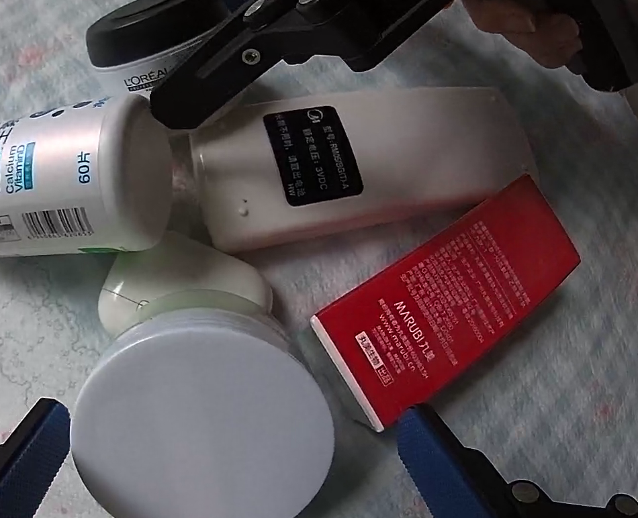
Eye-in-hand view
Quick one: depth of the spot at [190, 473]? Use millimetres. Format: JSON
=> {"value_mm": 88}
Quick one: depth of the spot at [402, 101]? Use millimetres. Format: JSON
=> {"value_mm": 168}
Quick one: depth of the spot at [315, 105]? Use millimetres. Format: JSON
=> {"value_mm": 155}
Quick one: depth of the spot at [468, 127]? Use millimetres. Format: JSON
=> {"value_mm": 173}
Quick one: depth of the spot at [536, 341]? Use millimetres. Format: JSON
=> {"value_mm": 169}
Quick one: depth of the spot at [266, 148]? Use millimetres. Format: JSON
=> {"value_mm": 145}
